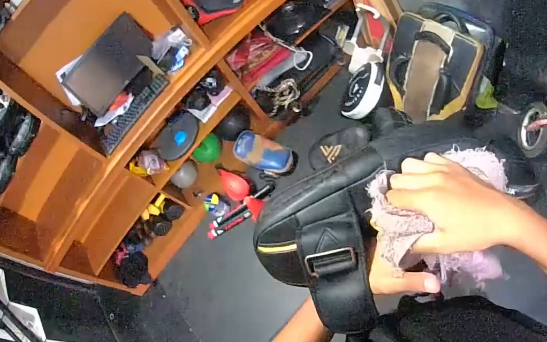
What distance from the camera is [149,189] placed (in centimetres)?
183.7

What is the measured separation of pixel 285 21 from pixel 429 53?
868 mm

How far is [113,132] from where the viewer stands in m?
1.429

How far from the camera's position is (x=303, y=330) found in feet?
1.360

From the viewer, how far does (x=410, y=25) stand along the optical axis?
4.474ft

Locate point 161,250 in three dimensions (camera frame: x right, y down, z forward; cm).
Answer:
(-72.8, 50.0, 198.6)

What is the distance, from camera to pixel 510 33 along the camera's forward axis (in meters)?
1.141

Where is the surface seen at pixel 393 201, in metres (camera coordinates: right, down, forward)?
(0.126, 0.033, 0.331)

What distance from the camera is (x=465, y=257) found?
32.1 cm

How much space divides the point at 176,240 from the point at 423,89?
165.7cm

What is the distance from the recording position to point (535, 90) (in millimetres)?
1201

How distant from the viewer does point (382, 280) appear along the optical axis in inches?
13.24

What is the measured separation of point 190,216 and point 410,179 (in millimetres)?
1809

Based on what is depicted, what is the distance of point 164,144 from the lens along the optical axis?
1787 millimetres

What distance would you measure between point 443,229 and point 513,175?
143.9cm

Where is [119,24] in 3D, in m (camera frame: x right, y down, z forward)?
(-0.790, -0.697, 1.384)
